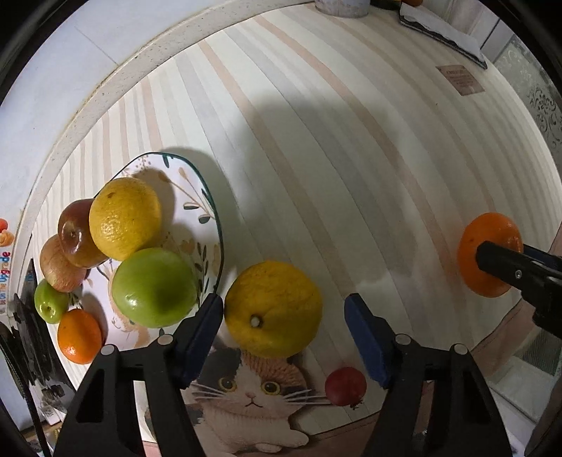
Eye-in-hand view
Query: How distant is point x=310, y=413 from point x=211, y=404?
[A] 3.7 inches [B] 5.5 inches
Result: A
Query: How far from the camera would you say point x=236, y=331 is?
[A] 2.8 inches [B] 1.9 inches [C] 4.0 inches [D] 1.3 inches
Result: C
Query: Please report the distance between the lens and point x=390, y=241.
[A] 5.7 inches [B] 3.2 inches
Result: A
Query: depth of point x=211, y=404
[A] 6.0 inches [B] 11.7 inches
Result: A
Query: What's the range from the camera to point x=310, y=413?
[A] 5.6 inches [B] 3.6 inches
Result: A
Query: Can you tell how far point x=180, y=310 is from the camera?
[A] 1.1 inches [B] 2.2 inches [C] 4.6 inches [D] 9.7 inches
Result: C
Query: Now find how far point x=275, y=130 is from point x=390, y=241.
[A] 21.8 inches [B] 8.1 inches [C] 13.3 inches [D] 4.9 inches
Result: D
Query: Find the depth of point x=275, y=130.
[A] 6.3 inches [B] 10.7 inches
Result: A
